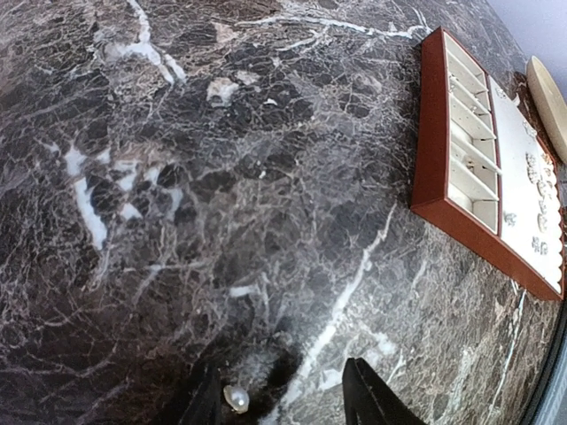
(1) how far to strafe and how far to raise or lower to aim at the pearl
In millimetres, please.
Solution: 17 left; 13 down
